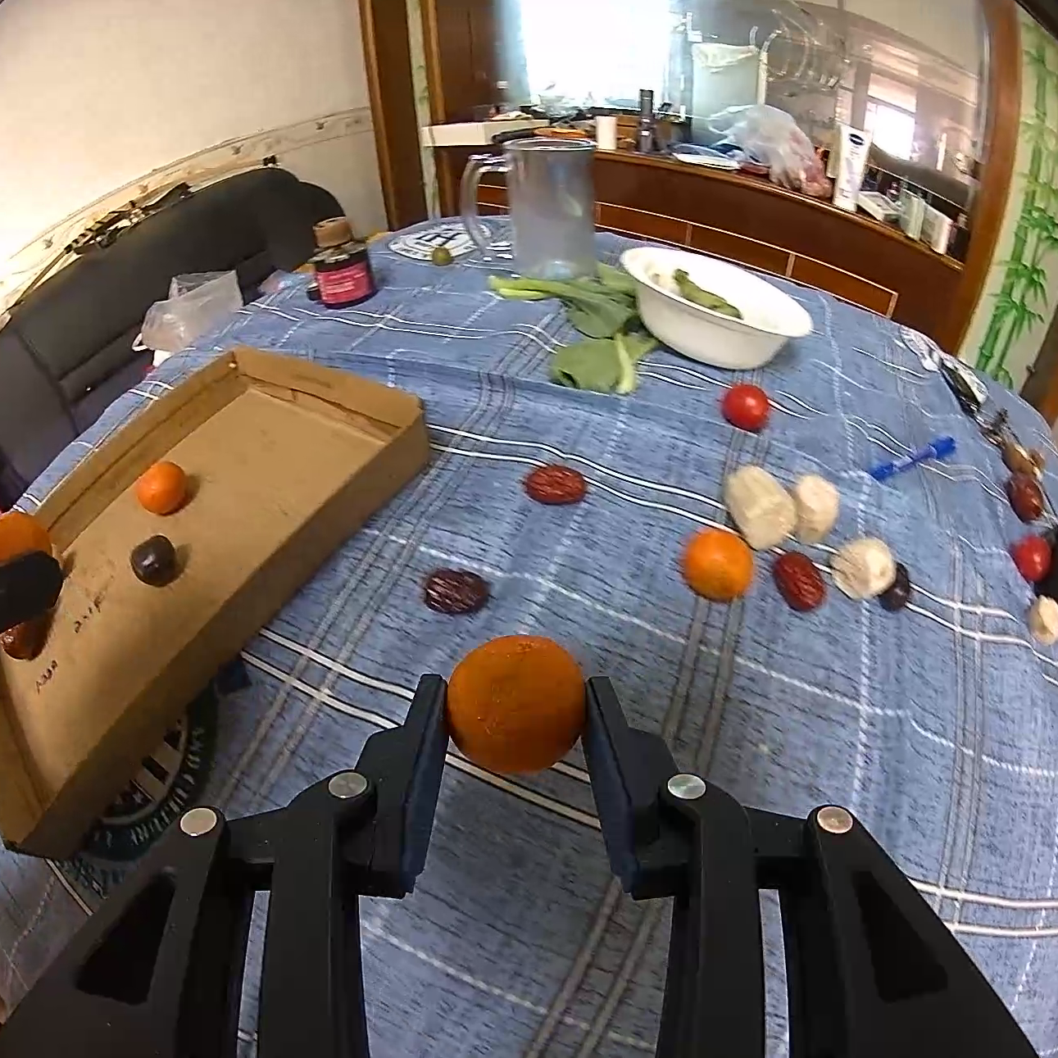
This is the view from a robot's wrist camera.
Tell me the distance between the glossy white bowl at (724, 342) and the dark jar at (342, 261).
The distance is about 34.5 centimeters.
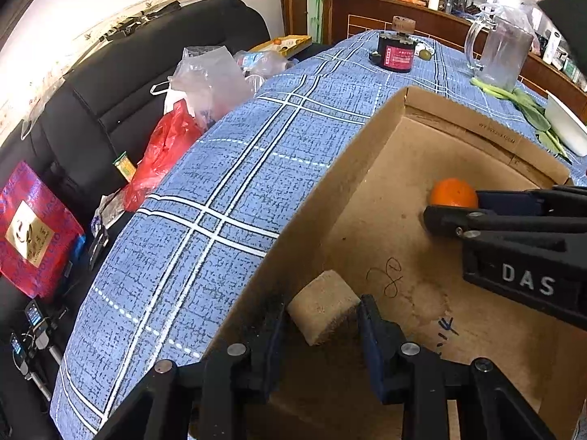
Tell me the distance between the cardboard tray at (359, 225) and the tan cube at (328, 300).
The distance is about 6.7 centimeters.
